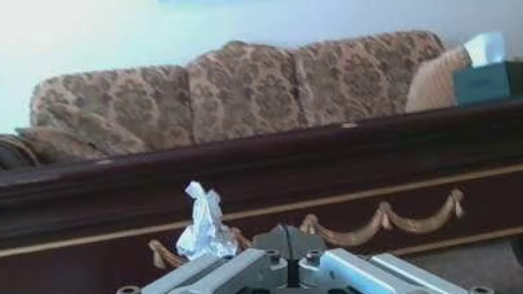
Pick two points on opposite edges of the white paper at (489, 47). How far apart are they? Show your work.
Actual size ≈ 7.9 cm
Edge pixels: (468, 52), (503, 45)
Apparent size = sqrt((503 - 468)^2 + (52 - 45)^2) = 36 px
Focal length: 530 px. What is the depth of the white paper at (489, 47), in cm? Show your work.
Distance = focal length * actual size / apparent size = 530 * 7.9 / 36 = 116.3 cm
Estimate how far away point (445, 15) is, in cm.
298.2
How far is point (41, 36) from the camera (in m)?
2.793
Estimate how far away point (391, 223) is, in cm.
76.6
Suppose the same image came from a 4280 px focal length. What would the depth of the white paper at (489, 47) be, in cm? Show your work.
Distance = focal length * actual size / apparent size = 4280 * 7.9 / 36 = 939.2 cm
